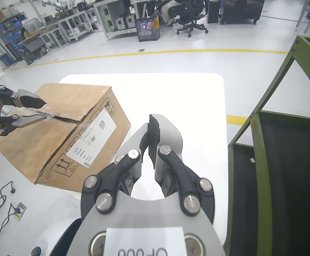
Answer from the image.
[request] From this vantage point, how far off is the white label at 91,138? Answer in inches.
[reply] 10.7 inches or so.
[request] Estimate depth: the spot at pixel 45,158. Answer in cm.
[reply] It's about 19.6 centimeters away.
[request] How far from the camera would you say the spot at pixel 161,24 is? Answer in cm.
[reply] Estimated at 291.3 centimeters.
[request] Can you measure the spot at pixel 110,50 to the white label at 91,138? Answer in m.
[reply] I get 3.008 meters.
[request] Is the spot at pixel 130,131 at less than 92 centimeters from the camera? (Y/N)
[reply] Y
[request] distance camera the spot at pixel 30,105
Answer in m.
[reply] Estimated at 0.230 meters.
